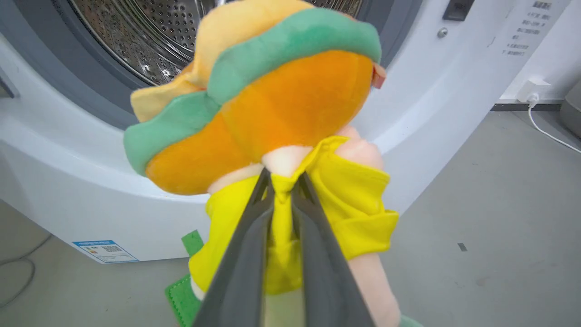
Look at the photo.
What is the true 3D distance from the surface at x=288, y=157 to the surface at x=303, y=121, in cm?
About 1.7 centimetres
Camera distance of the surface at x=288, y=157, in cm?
About 9.8 centimetres
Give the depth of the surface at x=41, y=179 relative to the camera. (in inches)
About 9.8 inches
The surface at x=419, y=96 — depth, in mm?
About 251 millimetres
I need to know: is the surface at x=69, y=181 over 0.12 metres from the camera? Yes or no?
Yes
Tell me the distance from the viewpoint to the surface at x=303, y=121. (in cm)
About 9.6 centimetres
